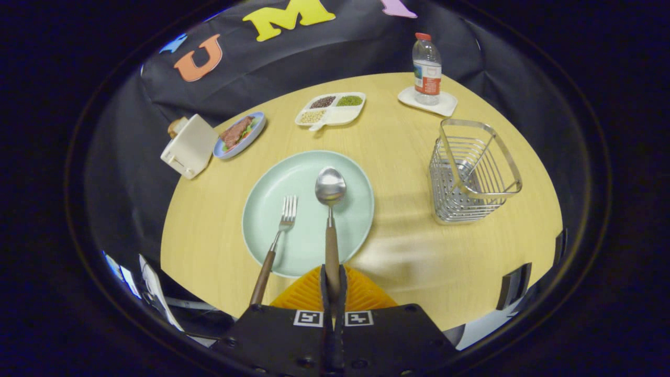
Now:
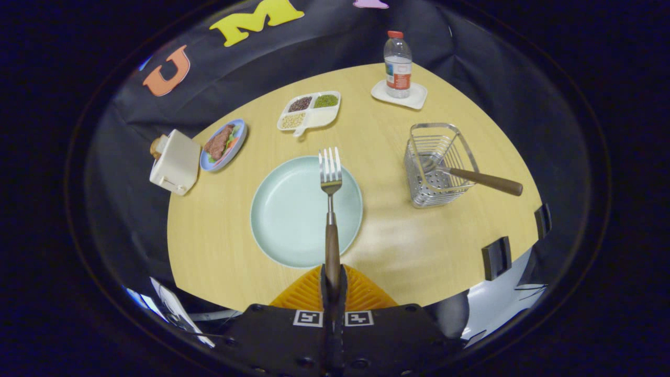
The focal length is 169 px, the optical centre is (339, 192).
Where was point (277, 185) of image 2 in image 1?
[282, 178]
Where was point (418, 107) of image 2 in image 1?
[447, 114]
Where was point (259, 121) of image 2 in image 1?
[279, 115]
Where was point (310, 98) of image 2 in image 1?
[333, 97]
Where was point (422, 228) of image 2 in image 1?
[441, 245]
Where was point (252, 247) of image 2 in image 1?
[241, 242]
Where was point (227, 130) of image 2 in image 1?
[246, 121]
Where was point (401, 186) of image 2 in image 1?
[422, 194]
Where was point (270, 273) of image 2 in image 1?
[253, 273]
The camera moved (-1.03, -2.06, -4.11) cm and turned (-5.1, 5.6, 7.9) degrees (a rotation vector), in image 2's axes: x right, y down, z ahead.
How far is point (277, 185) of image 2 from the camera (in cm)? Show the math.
Same point in image 1: (282, 178)
Lens distortion: small
Without the rotation = (282, 178) rotated by (5.1, -5.6, -7.9) degrees = (260, 171)
Disparity in x = 260 - 277 = -17 px
Pixels from centre = 260 - 339 = -79 px
Depth = (focal length * move right - pixels from centre * move ahead) / disparity = (169 * (-1.03) - (-79) * (-4.11)) / (-17) = (-174.07 - 324.69) / (-17) = -498.76 / (-17) = 29.3 cm
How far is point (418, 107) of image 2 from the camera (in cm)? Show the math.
Same point in image 1: (447, 114)
Lens distortion: too large to triangulate
Depth by eye ~ 31.3 cm
